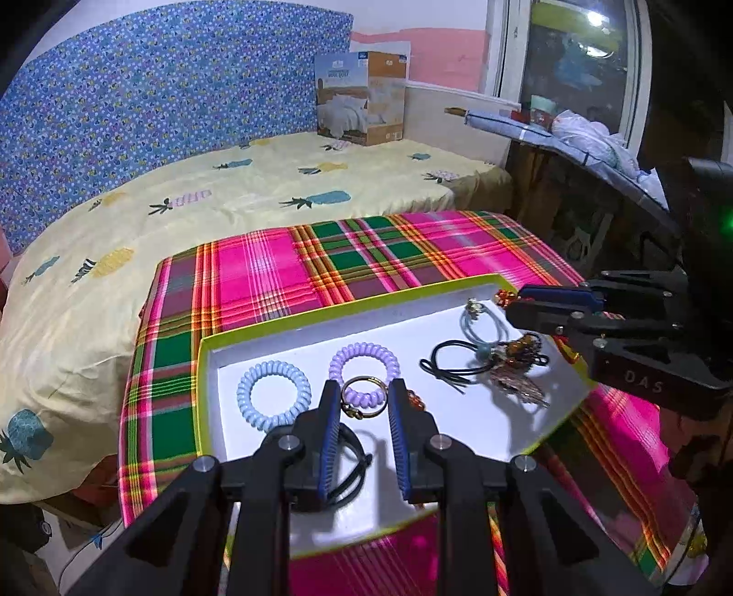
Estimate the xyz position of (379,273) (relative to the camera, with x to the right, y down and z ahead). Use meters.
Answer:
(0.018, -0.044, 0.302)

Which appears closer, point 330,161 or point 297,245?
point 297,245

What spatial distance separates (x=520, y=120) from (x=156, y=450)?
102.8 centimetres

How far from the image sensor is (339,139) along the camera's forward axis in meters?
1.298

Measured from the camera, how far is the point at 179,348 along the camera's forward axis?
20.6 cm

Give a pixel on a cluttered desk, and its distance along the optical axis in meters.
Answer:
(573,138), 0.469 meters

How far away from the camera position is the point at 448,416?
0.183 metres

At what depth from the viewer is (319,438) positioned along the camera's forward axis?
83mm

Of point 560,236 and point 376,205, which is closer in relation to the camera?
point 376,205

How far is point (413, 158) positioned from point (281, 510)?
1273 mm

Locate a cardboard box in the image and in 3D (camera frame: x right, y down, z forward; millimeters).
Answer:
[362,106], at (0, -989, 1071)

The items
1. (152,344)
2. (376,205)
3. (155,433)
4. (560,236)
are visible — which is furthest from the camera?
(560,236)

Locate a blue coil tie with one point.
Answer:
(274, 395)

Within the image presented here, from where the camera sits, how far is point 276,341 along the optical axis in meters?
0.205

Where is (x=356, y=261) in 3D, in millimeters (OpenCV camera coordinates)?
(-7, -61, 315)

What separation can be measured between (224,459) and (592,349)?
0.209m

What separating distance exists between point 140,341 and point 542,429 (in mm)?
356

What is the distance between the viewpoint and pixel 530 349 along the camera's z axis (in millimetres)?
207

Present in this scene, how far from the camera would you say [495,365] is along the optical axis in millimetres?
209

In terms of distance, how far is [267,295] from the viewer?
0.265 metres

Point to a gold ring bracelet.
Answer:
[363,397]
